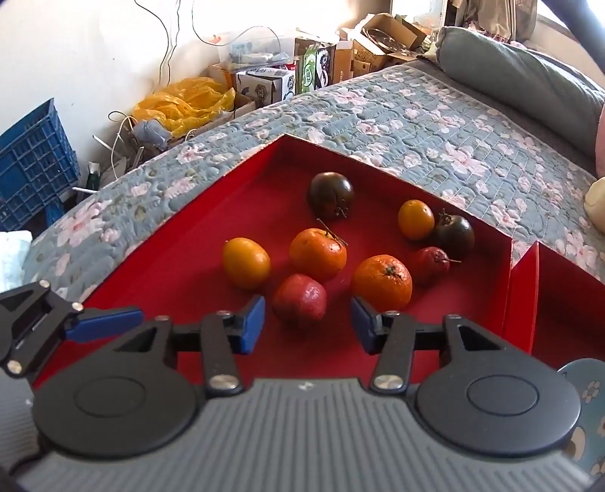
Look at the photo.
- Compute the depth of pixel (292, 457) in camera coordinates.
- Looks like 3.6cm.
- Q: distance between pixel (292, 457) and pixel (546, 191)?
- Around 43.2cm, point to point.
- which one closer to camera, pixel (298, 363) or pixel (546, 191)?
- It's pixel (298, 363).
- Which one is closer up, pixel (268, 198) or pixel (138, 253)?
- That's pixel (138, 253).
